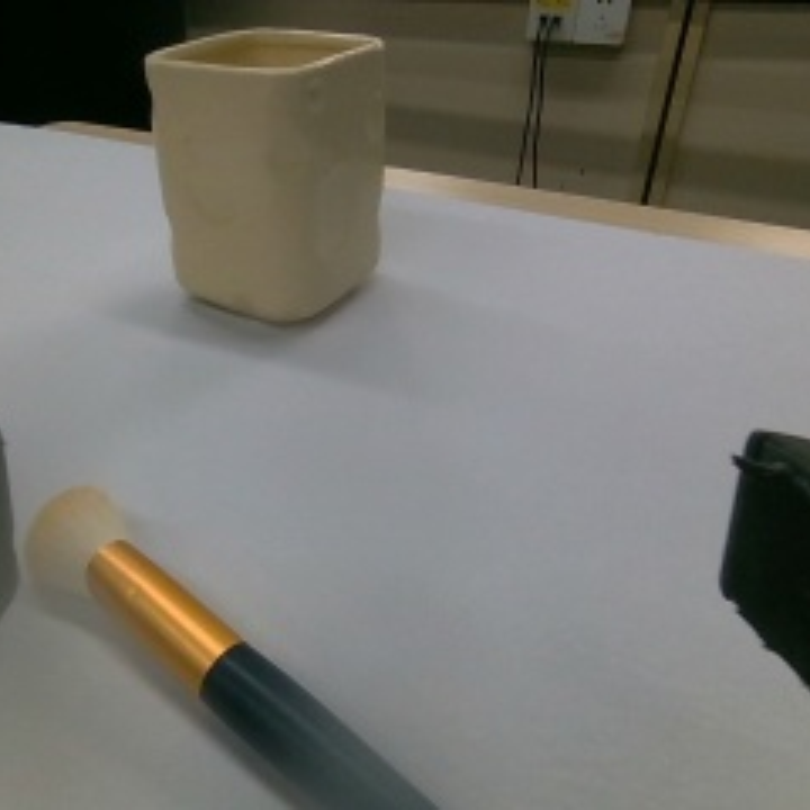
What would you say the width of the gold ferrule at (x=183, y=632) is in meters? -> Maybe 0.015 m.
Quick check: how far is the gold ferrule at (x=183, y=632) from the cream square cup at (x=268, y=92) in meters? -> That's roughly 0.190 m.
